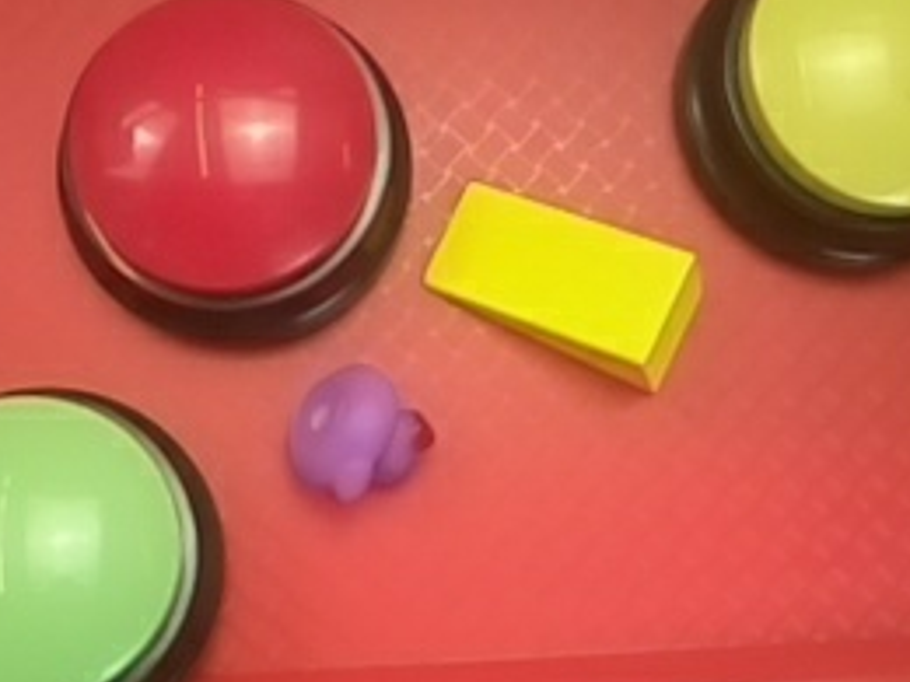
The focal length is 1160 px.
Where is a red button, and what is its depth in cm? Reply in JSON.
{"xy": [236, 152], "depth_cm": 25.7}
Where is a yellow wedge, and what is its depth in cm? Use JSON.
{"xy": [558, 285], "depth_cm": 28.1}
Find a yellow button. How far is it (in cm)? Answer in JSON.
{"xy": [887, 64], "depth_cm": 26.3}
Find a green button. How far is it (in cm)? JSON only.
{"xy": [22, 557], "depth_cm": 24.7}
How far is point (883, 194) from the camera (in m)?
0.264
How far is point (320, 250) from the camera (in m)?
0.266
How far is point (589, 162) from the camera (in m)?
0.298
